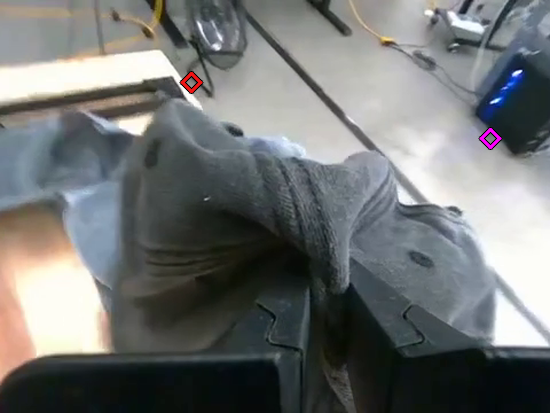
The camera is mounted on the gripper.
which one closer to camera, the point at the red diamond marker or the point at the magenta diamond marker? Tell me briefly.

The point at the red diamond marker.

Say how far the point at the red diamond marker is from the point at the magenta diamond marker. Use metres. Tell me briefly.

Around 2.04m.

